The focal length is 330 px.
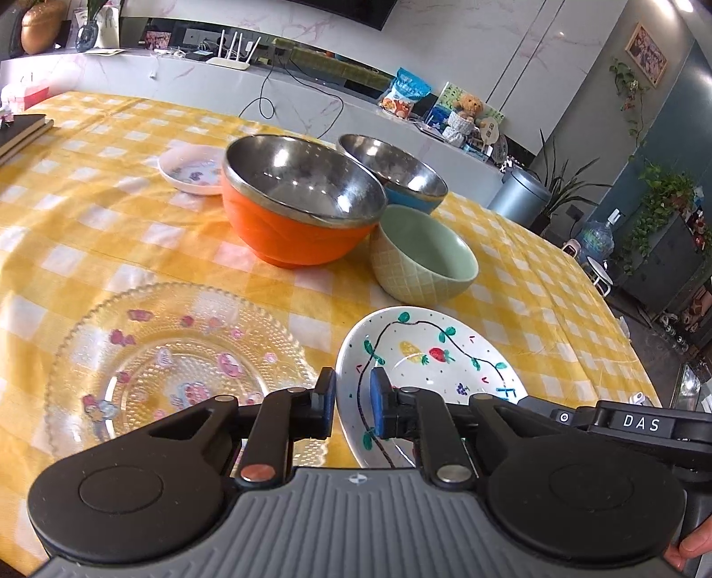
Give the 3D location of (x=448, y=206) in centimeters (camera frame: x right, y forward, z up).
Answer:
(14.6, 50.5, 13.2)

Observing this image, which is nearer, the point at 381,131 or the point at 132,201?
the point at 132,201

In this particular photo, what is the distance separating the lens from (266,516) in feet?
0.151

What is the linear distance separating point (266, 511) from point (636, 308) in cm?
360.0

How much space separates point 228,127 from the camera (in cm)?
41.3

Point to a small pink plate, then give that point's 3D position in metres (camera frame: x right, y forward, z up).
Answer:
(193, 170), at (-0.164, 0.296, 0.121)

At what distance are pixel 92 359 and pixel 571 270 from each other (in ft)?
2.513

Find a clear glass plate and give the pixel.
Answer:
[176,360]

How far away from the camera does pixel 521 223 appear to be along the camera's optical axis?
59.73 inches

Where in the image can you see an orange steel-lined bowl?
[297,208]

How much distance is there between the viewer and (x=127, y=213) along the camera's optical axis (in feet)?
0.728

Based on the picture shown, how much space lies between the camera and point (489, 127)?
1.565 m

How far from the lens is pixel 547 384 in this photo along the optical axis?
0.286 metres

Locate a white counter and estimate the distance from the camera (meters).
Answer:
(265,83), 1.213 meters

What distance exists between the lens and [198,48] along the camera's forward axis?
47.75 inches

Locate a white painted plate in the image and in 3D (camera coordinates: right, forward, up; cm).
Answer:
(426,356), at (4.3, 20.0, -4.1)

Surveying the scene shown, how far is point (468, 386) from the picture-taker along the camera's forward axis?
19.6cm

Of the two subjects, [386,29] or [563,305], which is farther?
[386,29]

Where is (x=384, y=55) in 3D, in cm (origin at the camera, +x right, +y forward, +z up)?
(14.1, 135.8, 116.1)

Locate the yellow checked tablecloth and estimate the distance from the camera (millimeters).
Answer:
(87, 213), 202 millimeters

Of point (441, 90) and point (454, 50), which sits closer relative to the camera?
point (454, 50)

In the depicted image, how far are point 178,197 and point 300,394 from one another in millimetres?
243

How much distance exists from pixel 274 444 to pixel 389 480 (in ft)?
0.093
